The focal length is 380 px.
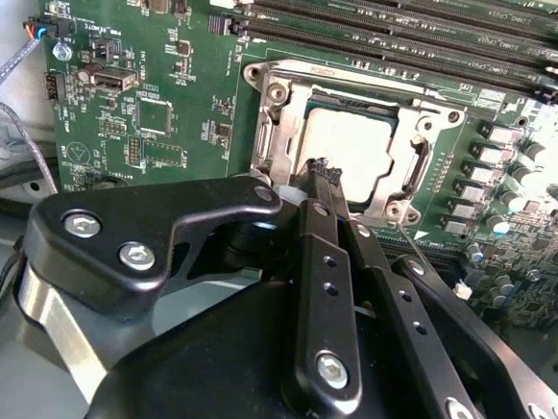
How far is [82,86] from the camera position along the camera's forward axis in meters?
0.181

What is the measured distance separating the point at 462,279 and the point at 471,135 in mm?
75

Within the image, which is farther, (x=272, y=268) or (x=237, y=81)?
(x=237, y=81)

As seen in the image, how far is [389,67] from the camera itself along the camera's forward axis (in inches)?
6.46

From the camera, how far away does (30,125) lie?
0.210m

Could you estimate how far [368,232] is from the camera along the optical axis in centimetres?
12.7

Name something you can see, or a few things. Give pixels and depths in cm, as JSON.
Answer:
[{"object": "cpu cover", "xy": [275, 124], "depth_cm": 17.7}, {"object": "green board", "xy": [156, 114], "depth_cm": 18.5}]

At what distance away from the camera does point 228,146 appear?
0.190m

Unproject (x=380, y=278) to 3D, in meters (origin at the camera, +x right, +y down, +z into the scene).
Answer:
(0.026, 0.018, 0.097)

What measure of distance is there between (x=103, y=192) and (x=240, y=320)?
41mm

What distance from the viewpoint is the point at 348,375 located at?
0.210 ft

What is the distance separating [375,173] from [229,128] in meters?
0.074

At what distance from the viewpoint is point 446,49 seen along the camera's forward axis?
0.514 feet

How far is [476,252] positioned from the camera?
0.662 feet

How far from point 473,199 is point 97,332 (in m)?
0.178

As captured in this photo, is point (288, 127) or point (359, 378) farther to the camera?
point (288, 127)

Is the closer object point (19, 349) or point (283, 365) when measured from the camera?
point (283, 365)

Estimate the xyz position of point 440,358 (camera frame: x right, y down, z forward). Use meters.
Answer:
(0.033, 0.031, 0.076)
